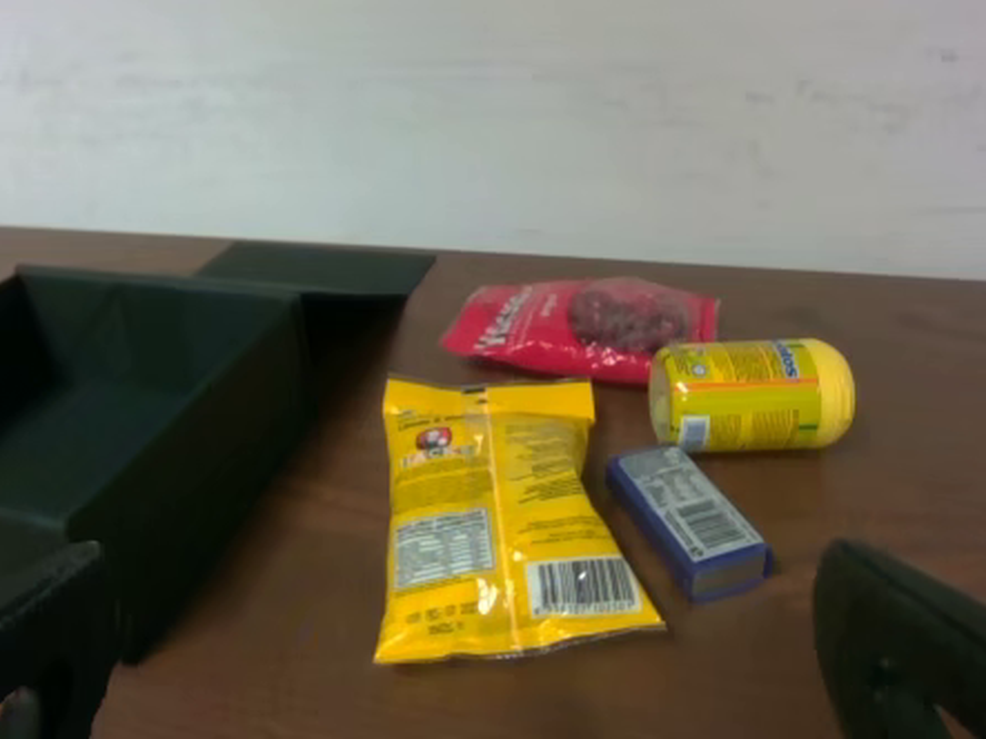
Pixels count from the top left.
forward end effector travel left to the yellow packet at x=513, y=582:
5.7 inches
the yellow packet sideways correction:
right: 0.9 inches
